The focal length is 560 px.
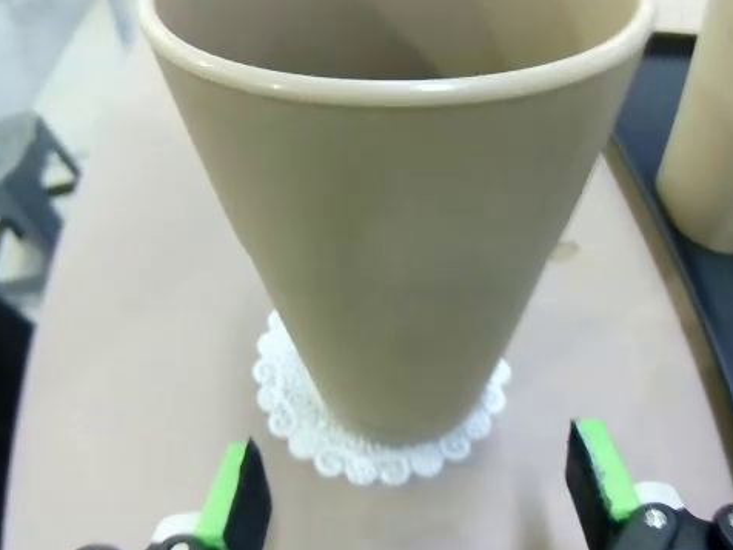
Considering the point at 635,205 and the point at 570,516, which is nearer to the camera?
the point at 570,516

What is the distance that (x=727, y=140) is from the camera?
0.608ft

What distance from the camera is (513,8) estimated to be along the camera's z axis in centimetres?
11.6

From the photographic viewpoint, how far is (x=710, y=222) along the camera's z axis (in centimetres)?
21.8

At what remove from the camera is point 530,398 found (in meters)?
0.201

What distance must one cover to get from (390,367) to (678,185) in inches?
7.05

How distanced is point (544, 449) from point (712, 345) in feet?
0.267

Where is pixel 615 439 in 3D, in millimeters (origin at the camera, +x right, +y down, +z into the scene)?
(92, 62, 189)

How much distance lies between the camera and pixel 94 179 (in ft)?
0.926

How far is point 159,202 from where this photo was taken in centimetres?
26.9

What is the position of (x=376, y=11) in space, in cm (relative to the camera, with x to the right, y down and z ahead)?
(0.2, -6.4, 12.6)

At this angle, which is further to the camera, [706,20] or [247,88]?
[706,20]

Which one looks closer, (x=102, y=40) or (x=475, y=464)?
(x=475, y=464)

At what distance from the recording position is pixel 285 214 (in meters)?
0.082

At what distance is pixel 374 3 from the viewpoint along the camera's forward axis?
12.4 centimetres

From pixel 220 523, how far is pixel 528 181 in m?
0.085

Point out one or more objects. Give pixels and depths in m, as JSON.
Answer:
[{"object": "coaster", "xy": [356, 456], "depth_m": 0.192}]

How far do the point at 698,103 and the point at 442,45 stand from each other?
133 mm
